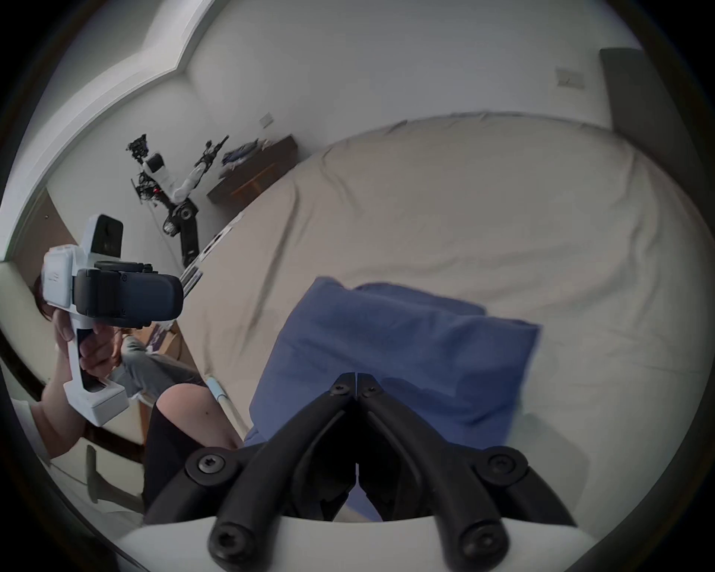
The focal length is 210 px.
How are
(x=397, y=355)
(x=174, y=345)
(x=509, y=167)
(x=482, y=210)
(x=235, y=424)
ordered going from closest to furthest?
1. (x=397, y=355)
2. (x=235, y=424)
3. (x=482, y=210)
4. (x=509, y=167)
5. (x=174, y=345)

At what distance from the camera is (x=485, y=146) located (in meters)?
0.438

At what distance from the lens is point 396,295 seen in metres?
0.248

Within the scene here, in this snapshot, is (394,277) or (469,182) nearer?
(394,277)

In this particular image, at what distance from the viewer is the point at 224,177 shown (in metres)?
1.447

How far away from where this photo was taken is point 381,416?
66 mm

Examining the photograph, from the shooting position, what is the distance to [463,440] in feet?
0.393

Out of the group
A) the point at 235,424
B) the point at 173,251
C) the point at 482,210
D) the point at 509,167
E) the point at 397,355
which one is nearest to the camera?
the point at 397,355

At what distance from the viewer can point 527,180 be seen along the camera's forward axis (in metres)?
0.282

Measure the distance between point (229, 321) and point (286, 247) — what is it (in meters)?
0.198

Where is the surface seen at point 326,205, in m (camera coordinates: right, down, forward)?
(-0.079, -0.209, 0.515)

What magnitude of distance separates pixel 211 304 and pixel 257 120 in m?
1.922

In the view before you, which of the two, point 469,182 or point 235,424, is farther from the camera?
point 469,182

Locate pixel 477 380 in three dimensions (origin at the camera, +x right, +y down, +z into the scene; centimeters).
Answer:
(8.4, 6.6, 12.3)

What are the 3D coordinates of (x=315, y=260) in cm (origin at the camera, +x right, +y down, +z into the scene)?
(-7.3, -4.6, 36.3)

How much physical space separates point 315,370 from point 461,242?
237 millimetres

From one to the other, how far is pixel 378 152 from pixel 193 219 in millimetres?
1425

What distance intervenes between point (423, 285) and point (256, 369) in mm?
247

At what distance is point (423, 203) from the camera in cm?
34.9

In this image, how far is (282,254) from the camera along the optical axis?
430 mm

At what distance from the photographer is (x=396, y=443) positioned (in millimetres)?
53

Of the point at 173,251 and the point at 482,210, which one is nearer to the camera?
the point at 482,210

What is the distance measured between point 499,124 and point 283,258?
3.104 feet
